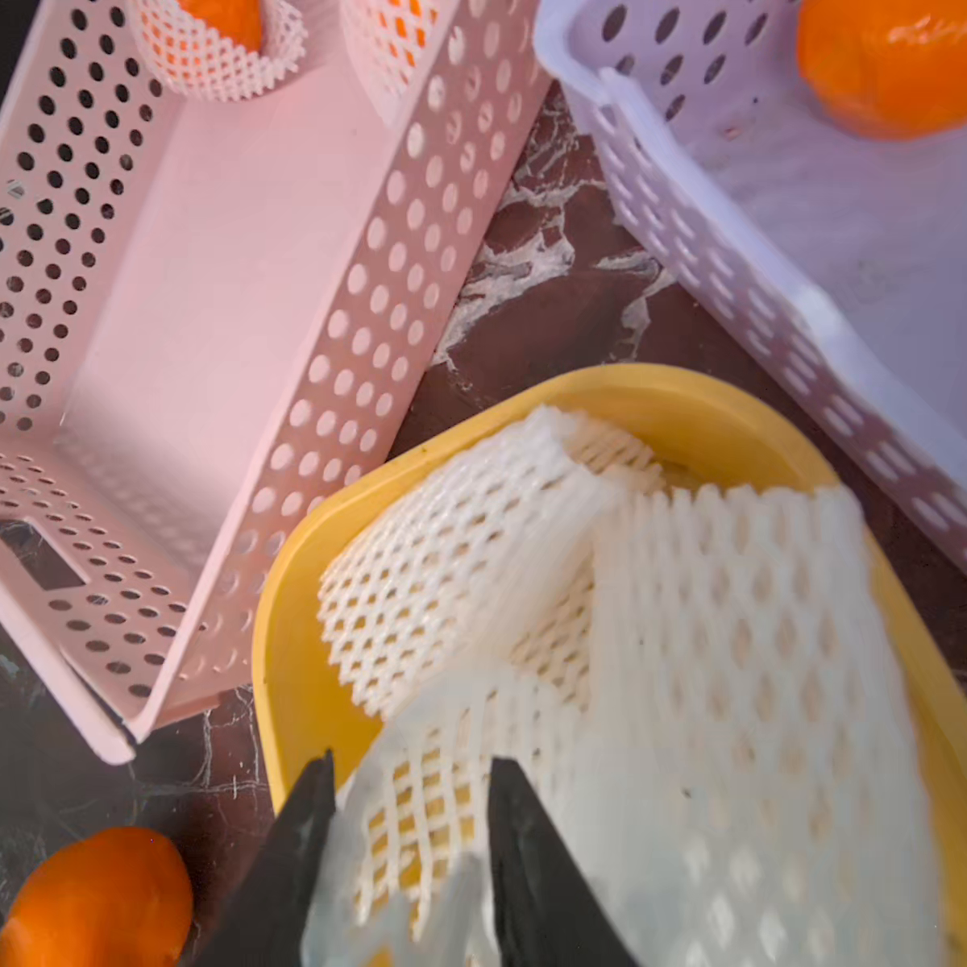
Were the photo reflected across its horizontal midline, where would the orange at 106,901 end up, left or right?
left
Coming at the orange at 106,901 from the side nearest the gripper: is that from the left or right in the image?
right
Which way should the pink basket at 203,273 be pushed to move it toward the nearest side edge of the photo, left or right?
left
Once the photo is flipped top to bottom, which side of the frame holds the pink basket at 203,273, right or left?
left
